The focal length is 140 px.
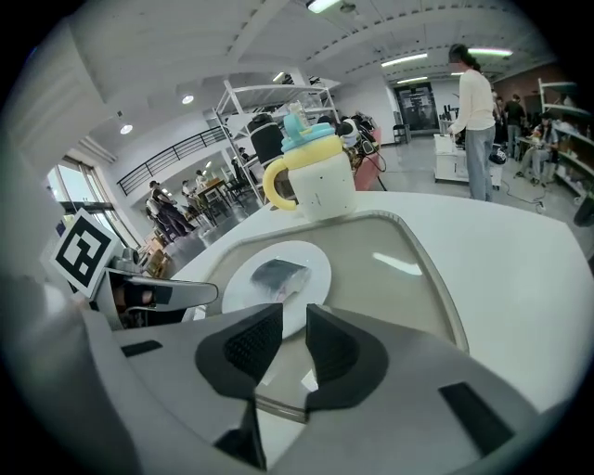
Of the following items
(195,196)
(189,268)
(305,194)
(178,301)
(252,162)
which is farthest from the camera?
(195,196)

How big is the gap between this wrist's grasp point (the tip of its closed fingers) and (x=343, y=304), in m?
0.056

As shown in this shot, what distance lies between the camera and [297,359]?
3.87 inches

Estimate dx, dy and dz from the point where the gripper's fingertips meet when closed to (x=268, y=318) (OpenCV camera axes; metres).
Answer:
(-0.013, 0.002, -0.021)

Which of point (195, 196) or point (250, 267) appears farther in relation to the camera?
point (195, 196)

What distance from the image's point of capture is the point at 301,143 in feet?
0.613

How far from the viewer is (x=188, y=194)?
95.58 inches

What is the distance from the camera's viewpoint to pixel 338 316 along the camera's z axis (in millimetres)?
81

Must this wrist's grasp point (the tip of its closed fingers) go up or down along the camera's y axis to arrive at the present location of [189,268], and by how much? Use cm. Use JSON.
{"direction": "down", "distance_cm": 3.7}

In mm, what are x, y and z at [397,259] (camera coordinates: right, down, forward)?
(110, 25, 135)

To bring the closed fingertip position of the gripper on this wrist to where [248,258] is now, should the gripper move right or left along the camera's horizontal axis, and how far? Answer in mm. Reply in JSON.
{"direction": "left", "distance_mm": 87}

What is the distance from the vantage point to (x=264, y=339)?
3.13 inches

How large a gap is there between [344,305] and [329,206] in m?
0.161

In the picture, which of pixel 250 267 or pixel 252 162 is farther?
pixel 252 162

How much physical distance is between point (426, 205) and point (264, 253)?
278 mm

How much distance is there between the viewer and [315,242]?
21.7cm

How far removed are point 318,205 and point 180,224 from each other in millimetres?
4076

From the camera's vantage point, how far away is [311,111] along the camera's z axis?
5.771ft

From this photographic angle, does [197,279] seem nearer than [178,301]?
No

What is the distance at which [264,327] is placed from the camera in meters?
0.081

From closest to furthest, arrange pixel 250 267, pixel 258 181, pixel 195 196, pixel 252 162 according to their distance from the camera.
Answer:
pixel 250 267 → pixel 252 162 → pixel 258 181 → pixel 195 196

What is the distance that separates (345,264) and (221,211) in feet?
11.078

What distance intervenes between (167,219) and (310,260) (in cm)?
422.6

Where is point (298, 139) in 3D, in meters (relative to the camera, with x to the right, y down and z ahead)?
(0.001, -0.141, 0.182)

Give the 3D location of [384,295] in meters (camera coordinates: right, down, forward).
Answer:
(0.081, 0.055, 0.113)

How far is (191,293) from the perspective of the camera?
0.130 metres

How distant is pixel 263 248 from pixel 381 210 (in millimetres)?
223
